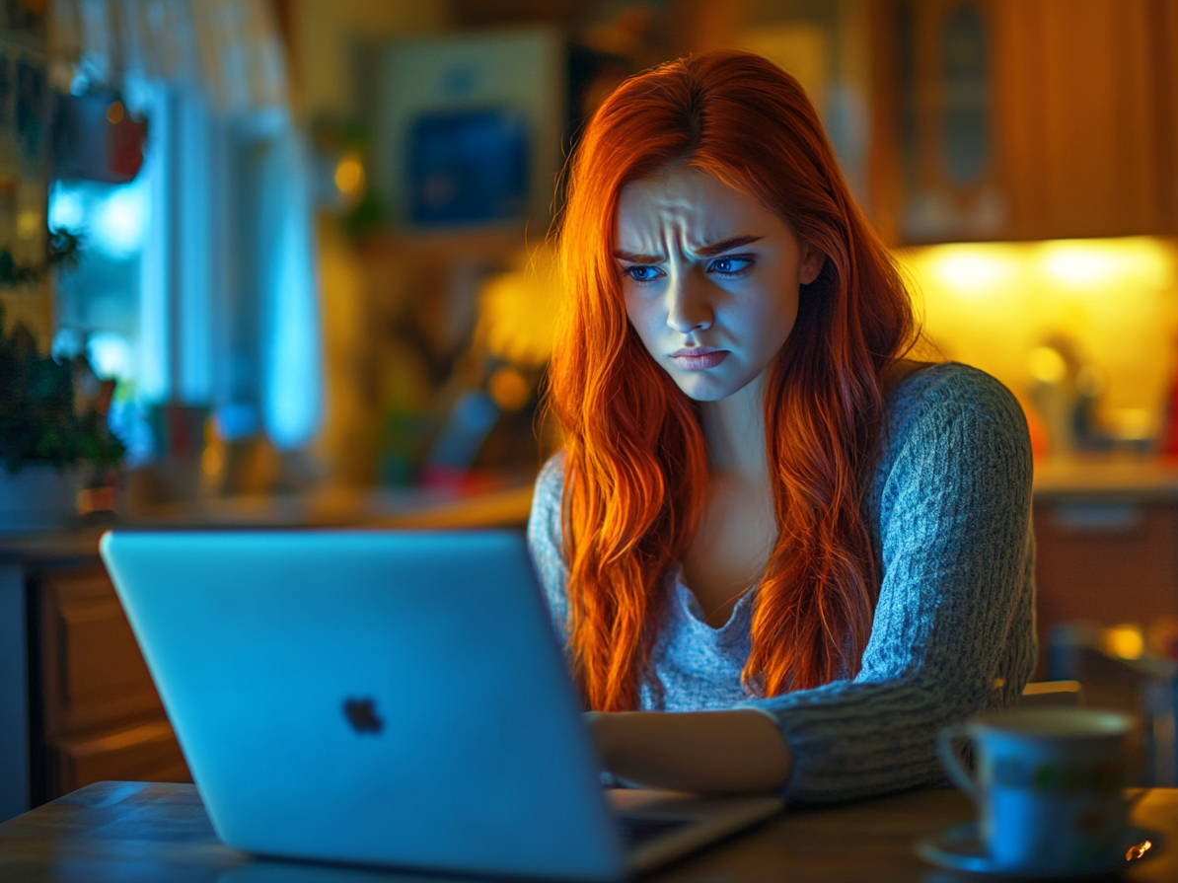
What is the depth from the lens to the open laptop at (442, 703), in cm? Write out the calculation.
Edge pixels: (101, 545), (778, 809)
Physical size across the line of sight ≈ 38.3 cm
Size in the image = √((778 - 101)² + (809 - 545)²) = 727 px
Focal length ≈ 1280 px
Distance = focal length · physical size / size in the image = 1280 · 38.3 / 727 = 67.4 cm
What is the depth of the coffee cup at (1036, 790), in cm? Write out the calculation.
Edge pixels: (937, 749), (1128, 749)
Physical size across the line of sight ≈ 9.8 cm
Size in the image = 1128 - 937 = 191 px
Distance = focal length · physical size / size in the image = 1280 · 9.8 / 191 = 65.7 cm
